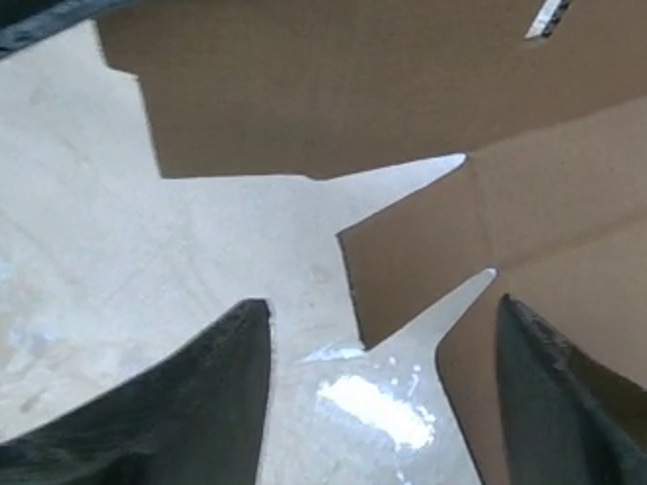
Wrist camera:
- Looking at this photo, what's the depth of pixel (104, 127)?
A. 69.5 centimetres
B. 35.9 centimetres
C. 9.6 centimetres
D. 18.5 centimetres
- B.
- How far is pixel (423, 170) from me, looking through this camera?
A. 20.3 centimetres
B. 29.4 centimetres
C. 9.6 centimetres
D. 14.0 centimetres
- B.
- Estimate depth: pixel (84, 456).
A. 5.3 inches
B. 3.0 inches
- B.
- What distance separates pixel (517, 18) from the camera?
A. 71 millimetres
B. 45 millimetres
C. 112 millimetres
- C.
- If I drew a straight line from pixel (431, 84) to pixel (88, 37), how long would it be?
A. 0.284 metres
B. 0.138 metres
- A.
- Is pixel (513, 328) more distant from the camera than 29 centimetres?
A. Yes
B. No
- B.
